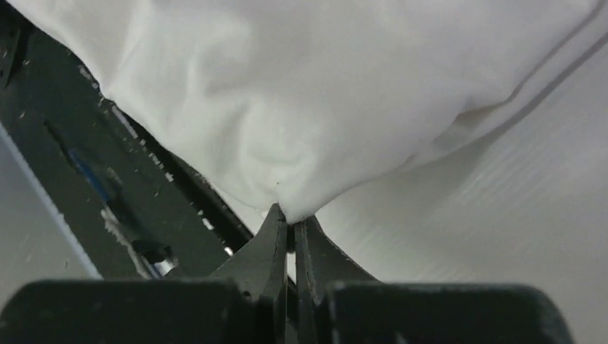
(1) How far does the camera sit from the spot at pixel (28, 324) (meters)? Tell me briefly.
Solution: The distance from the camera to the spot at pixel (28, 324) is 0.032 m.
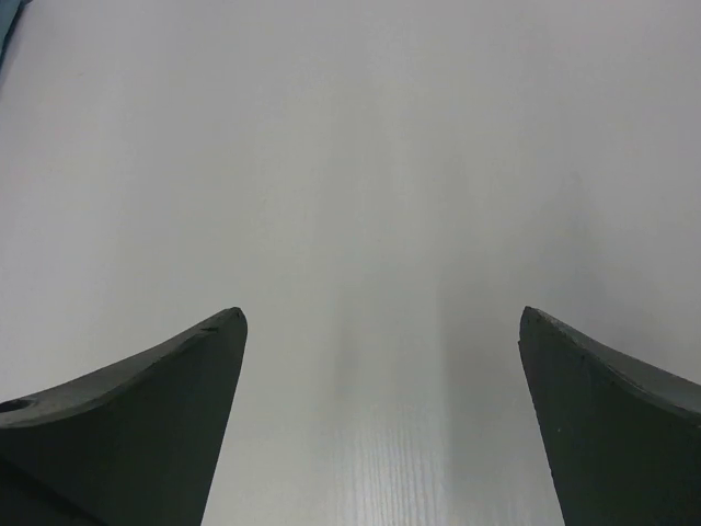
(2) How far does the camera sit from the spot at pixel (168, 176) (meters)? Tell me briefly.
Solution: The distance from the camera to the spot at pixel (168, 176) is 0.363 m.
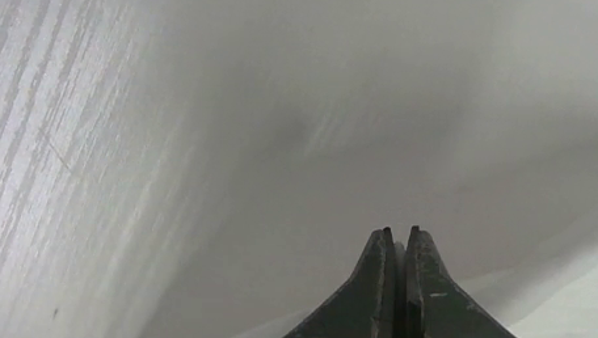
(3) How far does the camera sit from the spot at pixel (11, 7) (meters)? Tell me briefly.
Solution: The distance from the camera to the spot at pixel (11, 7) is 0.167 m.
